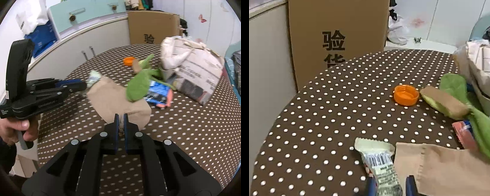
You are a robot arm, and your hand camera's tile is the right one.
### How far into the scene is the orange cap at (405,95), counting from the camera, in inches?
9.0

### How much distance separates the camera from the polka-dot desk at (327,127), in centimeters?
18.7

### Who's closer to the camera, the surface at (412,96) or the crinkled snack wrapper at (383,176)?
crinkled snack wrapper at (383,176)

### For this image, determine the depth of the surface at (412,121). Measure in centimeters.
20.1

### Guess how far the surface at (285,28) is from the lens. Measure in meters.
0.784

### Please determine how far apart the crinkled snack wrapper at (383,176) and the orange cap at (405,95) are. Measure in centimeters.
12.1

